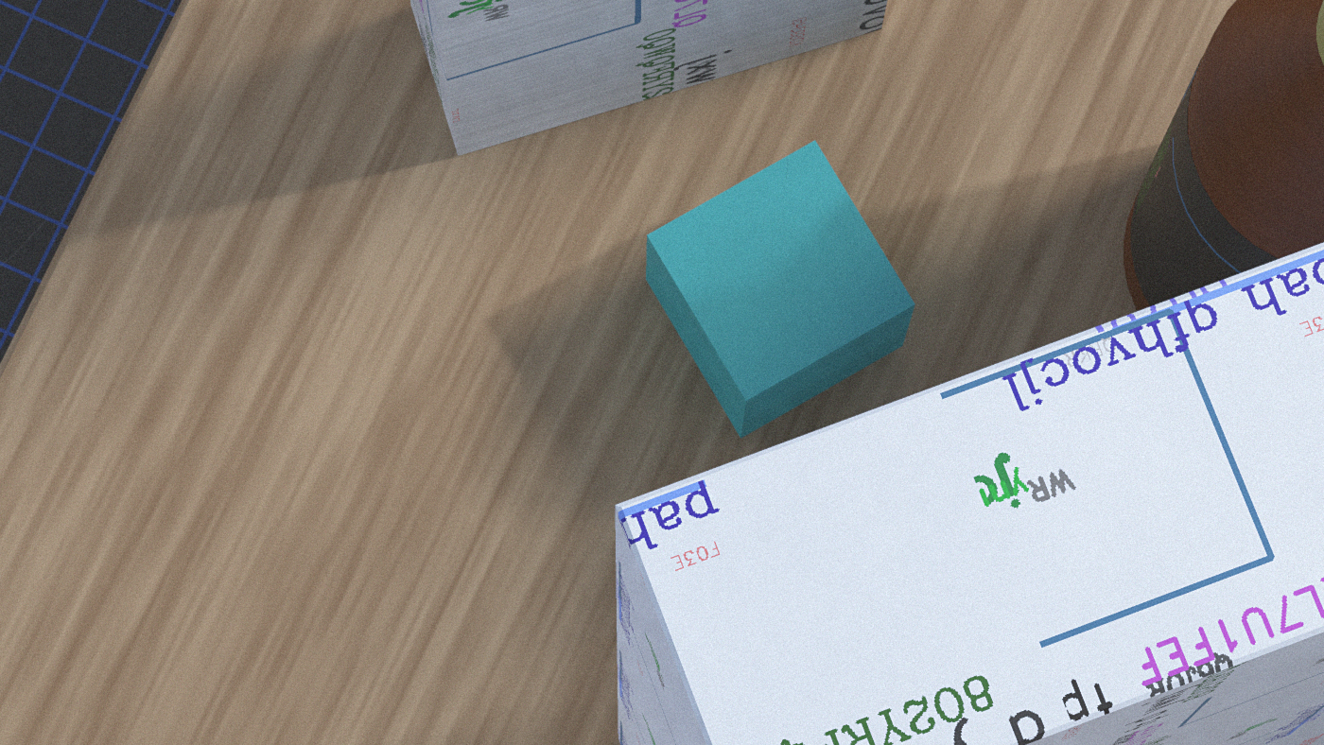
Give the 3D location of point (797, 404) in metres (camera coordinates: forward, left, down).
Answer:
(0.966, -0.031, 0.007)

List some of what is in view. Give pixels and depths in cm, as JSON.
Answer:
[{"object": "block", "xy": [777, 288], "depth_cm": 93.0}]

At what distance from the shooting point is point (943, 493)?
26.02 inches

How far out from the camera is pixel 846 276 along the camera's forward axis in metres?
0.93

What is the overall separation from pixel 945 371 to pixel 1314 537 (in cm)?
31.3

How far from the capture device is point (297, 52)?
3.229ft

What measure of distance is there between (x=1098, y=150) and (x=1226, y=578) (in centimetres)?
33.3

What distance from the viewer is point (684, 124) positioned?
3.220 feet

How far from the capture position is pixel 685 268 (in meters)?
0.93

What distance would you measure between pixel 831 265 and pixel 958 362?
5.4cm

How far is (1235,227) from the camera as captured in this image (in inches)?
33.80

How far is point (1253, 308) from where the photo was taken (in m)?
0.67

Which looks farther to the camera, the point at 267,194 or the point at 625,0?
the point at 267,194

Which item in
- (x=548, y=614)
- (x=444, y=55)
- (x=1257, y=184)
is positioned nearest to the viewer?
(x=1257, y=184)

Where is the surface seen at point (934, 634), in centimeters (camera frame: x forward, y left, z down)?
(65.6, -4.2, 4.0)

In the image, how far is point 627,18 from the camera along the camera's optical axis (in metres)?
0.91

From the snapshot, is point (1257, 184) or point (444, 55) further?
point (444, 55)

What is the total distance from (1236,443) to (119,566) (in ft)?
1.20
